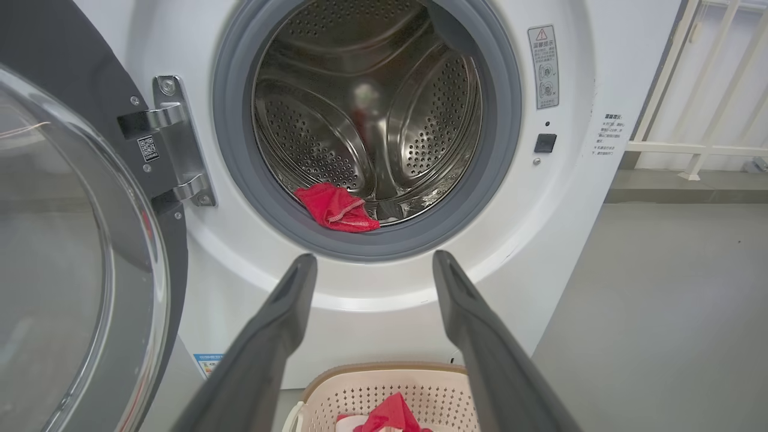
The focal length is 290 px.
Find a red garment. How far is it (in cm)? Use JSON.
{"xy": [334, 207], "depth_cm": 46.2}
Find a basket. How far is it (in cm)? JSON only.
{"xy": [353, 387], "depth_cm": 52.4}
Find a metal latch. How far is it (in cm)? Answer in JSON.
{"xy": [169, 119], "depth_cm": 30.7}
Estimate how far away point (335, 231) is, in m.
0.444
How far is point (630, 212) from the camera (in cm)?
126.2
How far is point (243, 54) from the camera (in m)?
0.306
